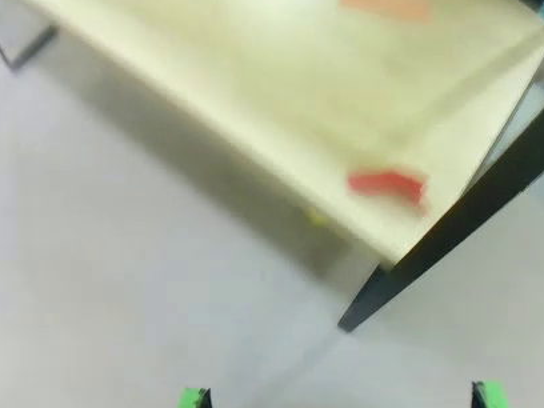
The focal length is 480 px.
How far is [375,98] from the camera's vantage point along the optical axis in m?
0.232

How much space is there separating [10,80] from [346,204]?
382mm

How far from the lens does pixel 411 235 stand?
0.678ft

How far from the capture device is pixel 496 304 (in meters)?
0.359

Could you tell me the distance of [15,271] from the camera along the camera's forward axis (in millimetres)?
355

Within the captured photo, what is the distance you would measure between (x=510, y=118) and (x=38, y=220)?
355 mm

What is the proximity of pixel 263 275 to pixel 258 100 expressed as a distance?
0.169 meters

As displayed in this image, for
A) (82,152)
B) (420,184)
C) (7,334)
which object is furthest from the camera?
(82,152)

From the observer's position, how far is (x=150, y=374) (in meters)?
0.333

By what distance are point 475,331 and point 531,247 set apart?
0.096 m

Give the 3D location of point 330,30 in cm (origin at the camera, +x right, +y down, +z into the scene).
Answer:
(3.0, -9.4, 24.6)

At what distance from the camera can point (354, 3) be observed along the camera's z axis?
255 millimetres

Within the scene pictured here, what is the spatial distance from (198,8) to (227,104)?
6.7 cm

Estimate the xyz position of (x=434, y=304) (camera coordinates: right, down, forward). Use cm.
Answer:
(12.7, 7.8, 35.7)

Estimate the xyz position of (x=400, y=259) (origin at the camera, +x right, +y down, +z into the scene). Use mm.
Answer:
(56, 24, 203)

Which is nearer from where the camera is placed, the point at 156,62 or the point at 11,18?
the point at 156,62

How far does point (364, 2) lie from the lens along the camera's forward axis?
256mm

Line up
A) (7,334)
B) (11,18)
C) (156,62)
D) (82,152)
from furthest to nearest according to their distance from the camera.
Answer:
(11,18), (82,152), (7,334), (156,62)

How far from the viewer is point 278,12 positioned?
0.818 feet

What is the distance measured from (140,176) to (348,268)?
0.604ft

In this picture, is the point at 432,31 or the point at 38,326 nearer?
the point at 432,31

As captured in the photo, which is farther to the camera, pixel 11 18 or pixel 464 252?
pixel 11 18

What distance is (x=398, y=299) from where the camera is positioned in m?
0.358
